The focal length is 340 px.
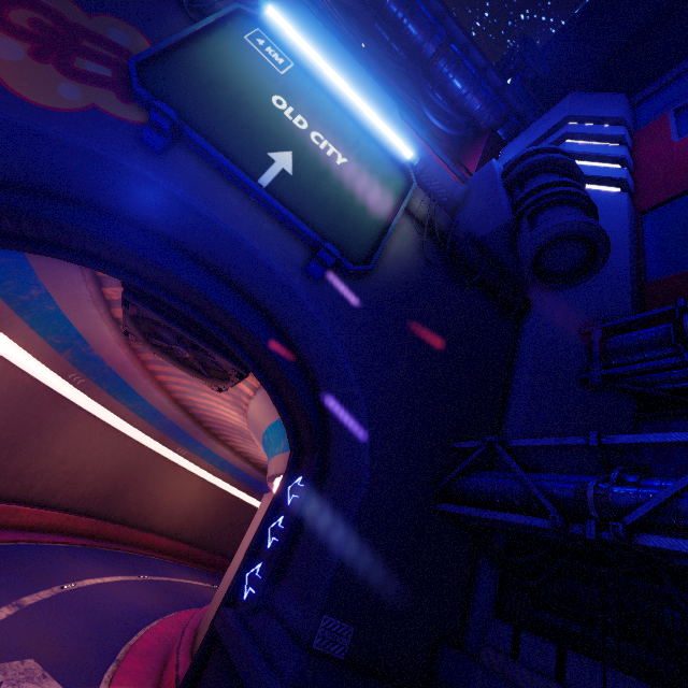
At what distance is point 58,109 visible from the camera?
769cm

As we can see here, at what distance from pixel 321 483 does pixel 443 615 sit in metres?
4.76

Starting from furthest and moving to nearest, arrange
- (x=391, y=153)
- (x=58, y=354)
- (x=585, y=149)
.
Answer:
(x=585, y=149), (x=58, y=354), (x=391, y=153)

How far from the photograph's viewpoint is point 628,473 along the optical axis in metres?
7.69

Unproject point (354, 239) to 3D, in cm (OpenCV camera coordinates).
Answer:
(31, -318, 1042)

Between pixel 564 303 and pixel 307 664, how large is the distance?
49.7ft

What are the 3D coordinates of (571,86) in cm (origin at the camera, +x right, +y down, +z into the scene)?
(3216, -3642, 4866)

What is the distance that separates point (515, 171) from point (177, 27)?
43.6 ft

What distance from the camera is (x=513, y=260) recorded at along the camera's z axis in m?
14.2

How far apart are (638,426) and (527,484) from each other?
650 cm

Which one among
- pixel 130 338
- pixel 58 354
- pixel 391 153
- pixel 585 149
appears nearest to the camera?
pixel 391 153

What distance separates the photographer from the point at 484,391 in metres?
12.6

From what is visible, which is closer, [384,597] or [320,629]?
[320,629]

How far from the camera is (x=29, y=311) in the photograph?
49.5ft

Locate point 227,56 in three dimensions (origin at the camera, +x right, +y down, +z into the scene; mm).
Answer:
(-3314, -8170, 9773)

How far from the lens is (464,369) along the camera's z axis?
12414mm

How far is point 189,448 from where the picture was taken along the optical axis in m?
35.7

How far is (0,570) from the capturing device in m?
16.0

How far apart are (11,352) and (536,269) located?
2407 centimetres

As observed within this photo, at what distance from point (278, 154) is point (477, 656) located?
47.5 ft

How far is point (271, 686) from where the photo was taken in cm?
647

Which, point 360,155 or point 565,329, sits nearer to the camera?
point 360,155
